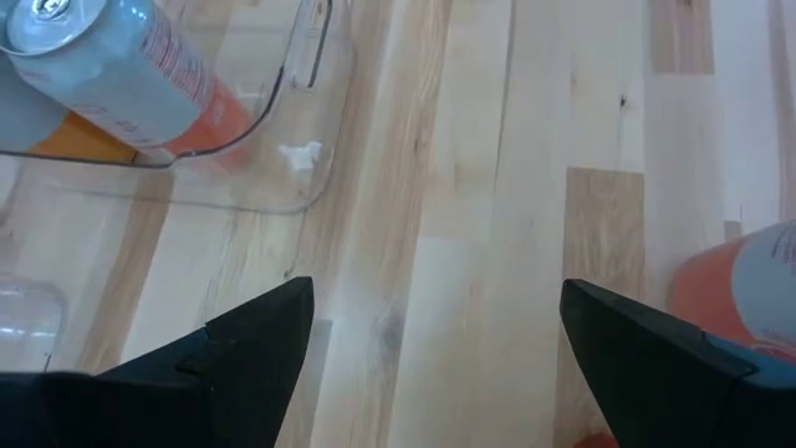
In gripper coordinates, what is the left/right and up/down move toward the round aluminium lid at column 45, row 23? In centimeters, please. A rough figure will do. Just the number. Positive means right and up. [-16, 8]
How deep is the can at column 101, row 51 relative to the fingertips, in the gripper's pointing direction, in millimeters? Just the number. 88
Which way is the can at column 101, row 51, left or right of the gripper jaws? left
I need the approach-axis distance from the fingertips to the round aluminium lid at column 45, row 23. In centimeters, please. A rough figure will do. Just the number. 9
